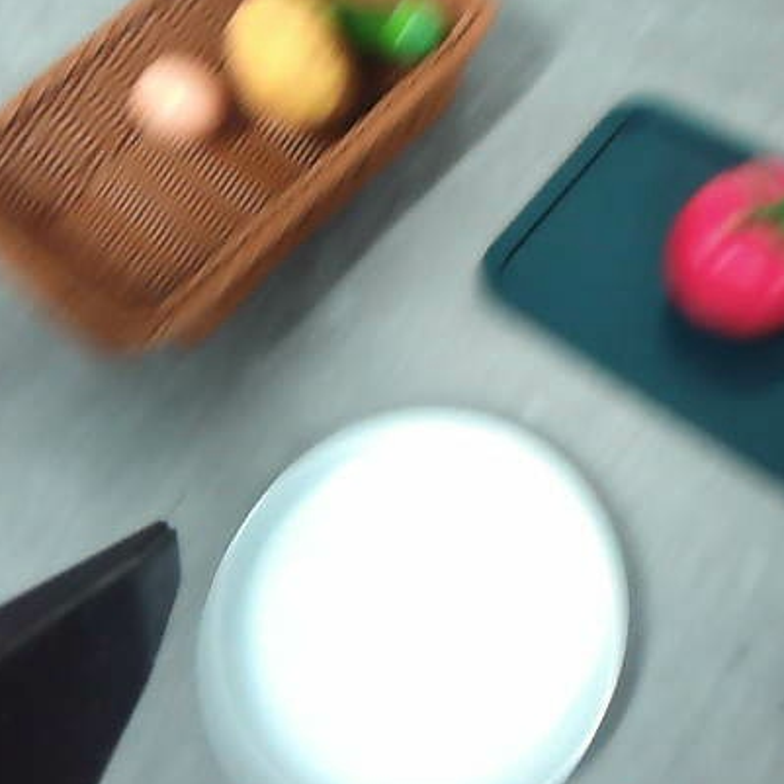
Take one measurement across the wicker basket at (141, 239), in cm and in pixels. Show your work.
Real size ≈ 17.5 cm
Edge pixels: (130, 6), (329, 216)
Apparent size = √((329 − 130)² + (216 − 6)²) = 289 px
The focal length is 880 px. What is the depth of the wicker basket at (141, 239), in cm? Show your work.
Distance from the camera = focal length × real size / apparent size = 880 × 17.5 / 289 = 53.3 cm
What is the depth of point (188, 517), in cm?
44.4
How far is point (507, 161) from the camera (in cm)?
51.5
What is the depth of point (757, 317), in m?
0.40
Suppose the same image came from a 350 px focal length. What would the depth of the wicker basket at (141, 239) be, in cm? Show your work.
Distance from the camera = focal length × real size / apparent size = 350 × 17.5 / 289 = 21.2 cm
